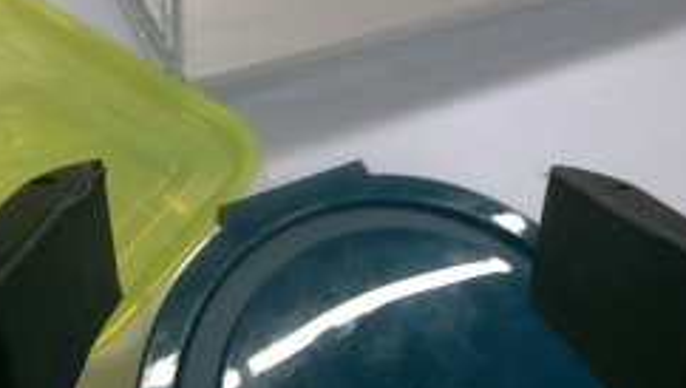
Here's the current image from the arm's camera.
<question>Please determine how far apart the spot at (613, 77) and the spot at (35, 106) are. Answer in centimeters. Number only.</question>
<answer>30.0</answer>
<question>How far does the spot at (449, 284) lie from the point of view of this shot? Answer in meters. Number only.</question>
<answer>0.182</answer>
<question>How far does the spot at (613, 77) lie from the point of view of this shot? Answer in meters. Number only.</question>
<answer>0.360</answer>
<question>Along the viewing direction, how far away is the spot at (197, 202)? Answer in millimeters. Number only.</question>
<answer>207</answer>
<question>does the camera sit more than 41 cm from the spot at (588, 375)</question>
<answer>no</answer>
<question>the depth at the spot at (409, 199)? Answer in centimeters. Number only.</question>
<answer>19.4</answer>
